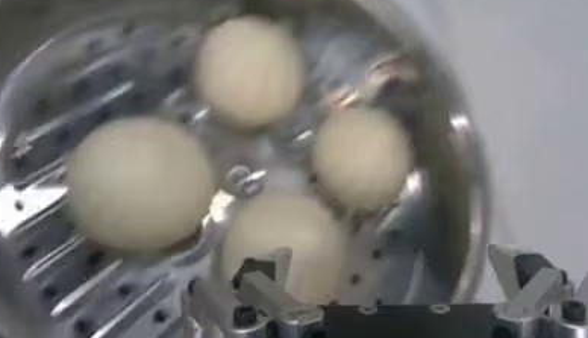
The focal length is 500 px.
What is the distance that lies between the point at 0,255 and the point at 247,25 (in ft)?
0.601

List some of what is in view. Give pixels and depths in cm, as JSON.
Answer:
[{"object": "steamer", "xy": [464, 175], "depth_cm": 31.7}, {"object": "baozi", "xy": [140, 181], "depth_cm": 26.7}]

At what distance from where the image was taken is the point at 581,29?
519mm

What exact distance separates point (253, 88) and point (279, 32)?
0.045 metres

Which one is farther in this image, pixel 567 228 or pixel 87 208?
pixel 567 228

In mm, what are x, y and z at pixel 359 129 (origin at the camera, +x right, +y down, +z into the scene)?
(43, -26, 320)

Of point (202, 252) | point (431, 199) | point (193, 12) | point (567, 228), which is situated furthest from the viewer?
point (567, 228)

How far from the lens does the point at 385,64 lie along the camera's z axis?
376 millimetres

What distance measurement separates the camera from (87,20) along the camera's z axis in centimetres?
34.6

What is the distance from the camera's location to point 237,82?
314 millimetres

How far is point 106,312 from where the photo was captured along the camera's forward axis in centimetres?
27.7

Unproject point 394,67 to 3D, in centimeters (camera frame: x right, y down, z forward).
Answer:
(7.8, -7.8, 37.4)

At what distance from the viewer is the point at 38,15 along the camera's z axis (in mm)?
310

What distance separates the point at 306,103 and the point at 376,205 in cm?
10.3

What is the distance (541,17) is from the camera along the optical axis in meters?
0.573

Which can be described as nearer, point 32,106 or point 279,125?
point 32,106

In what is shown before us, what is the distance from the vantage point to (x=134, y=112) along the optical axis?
0.333 meters

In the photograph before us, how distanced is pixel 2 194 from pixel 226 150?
4.91 inches
